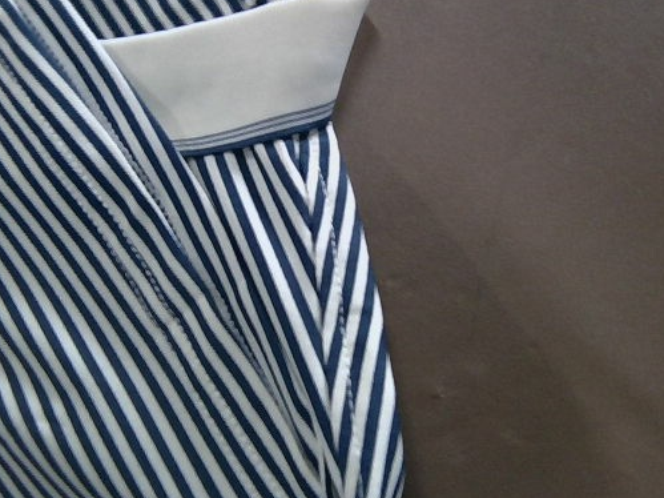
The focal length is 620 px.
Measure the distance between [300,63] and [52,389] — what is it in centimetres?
12.5

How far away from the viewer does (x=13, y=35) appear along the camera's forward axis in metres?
0.191

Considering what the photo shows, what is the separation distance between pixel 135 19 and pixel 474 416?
161 mm

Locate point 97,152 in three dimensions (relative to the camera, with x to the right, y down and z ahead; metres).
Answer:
(-0.072, -0.030, 0.186)

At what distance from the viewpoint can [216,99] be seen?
0.616 feet

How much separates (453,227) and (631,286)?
5.3 centimetres

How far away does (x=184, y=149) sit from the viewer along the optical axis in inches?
7.35

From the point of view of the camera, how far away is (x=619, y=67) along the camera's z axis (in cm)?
18.6

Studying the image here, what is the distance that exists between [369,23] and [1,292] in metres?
0.144

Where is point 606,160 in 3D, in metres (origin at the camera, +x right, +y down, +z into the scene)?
(0.081, -0.026, 0.184)

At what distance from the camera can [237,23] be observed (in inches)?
7.32

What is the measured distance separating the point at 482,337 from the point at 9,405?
0.146 metres

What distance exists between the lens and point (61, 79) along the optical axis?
0.620 feet

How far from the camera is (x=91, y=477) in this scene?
0.612 ft

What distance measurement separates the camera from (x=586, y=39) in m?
0.187

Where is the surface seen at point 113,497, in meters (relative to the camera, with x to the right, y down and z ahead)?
(-0.067, 0.076, 0.187)

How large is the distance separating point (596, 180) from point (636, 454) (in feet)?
0.258

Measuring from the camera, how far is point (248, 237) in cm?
18.0
